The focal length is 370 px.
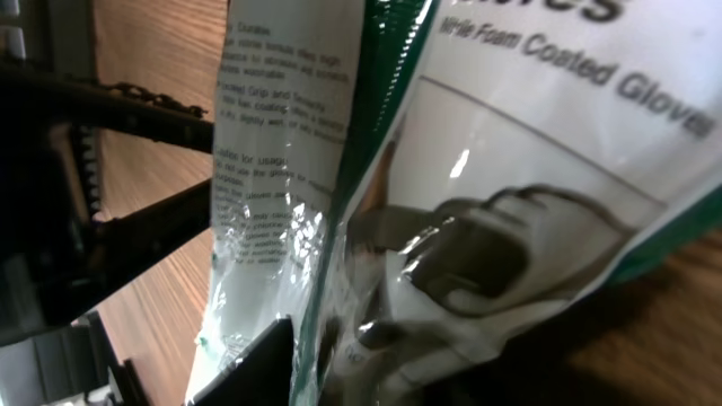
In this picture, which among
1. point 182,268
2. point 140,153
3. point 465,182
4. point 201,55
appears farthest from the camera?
point 140,153

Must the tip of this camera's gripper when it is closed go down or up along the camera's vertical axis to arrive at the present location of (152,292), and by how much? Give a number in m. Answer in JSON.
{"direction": "down", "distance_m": 0.038}

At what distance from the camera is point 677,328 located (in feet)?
0.201

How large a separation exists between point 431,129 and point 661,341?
55mm

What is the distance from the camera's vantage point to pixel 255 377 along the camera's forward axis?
6.3 centimetres

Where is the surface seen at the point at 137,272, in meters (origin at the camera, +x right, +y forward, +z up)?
(-0.064, 0.106, -0.020)

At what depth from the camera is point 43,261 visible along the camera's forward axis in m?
0.088

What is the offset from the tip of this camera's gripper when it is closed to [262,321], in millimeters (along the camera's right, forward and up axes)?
(-33, 34, -7)

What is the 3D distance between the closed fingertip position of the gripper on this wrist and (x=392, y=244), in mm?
37

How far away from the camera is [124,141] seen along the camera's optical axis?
286 millimetres

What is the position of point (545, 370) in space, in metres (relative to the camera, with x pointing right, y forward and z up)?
(0.040, 0.078, -0.036)

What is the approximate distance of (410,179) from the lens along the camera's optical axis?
70mm

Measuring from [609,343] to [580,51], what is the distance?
5.4cm

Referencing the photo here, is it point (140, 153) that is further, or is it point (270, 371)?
point (140, 153)

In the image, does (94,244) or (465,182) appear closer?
(465,182)

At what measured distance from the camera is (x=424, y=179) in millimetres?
67

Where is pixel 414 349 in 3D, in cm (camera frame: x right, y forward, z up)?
(1.1, 6.9, -2.8)

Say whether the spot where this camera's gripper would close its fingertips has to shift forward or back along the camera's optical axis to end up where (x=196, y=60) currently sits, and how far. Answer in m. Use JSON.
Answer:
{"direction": "forward", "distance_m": 0.080}

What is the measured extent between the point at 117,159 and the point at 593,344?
350mm

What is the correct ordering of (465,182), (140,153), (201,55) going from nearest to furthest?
(465,182) < (201,55) < (140,153)

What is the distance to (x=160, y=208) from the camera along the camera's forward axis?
0.399ft

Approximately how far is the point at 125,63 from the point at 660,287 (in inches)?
12.21

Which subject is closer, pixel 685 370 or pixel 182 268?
pixel 685 370

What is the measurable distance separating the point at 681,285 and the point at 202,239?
0.647 feet

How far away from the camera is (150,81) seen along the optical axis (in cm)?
22.5

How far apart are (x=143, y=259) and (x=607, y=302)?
0.380 ft

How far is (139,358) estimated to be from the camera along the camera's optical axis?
1.192ft
